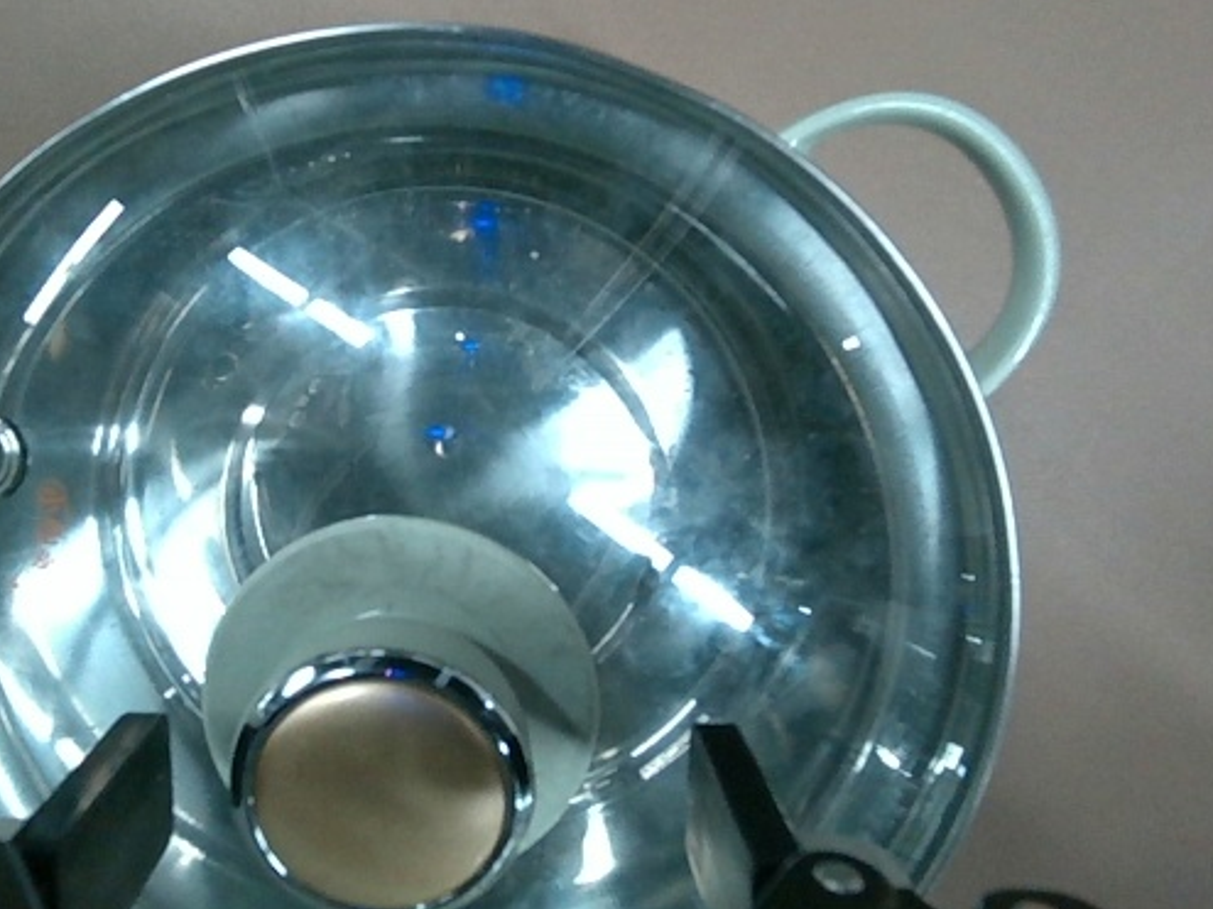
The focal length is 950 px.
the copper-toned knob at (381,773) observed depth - 5.5in
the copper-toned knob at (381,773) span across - 1.5in
